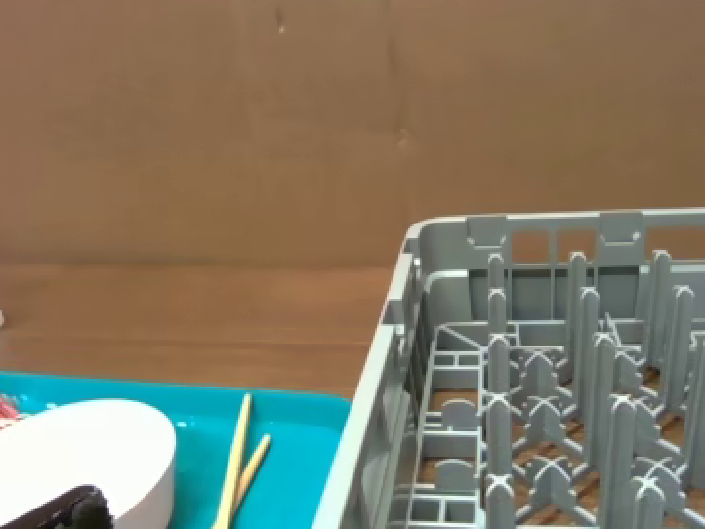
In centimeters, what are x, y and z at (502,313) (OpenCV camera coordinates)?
(10.5, 3.4, 43.4)

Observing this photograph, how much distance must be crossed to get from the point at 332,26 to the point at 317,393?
1.088 feet

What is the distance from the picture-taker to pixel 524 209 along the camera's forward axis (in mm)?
589

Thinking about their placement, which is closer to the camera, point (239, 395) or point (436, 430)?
point (436, 430)

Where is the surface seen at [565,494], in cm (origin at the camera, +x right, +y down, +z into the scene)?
(10.6, 11.4, 30.1)

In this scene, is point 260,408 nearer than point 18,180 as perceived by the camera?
Yes

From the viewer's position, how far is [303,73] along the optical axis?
59.9 cm

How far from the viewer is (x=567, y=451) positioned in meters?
0.35

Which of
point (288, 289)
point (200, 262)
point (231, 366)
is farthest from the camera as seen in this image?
point (200, 262)

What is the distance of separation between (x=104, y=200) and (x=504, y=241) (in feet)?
1.53

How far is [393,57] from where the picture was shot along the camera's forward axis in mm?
570

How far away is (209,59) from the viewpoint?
619 mm

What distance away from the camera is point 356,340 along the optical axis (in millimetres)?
524

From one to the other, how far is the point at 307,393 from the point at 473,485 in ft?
0.48

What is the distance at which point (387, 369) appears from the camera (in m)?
0.30

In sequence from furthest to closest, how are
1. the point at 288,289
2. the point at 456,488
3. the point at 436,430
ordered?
the point at 288,289 → the point at 436,430 → the point at 456,488

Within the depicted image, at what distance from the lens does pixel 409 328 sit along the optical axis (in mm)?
373

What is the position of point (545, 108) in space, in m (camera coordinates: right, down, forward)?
(0.170, -0.137, 0.548)

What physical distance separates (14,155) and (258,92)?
30.5cm

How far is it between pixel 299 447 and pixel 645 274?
27.2 centimetres

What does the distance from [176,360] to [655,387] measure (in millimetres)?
368

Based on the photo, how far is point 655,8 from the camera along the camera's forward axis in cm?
49.3

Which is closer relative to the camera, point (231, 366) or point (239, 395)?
point (239, 395)
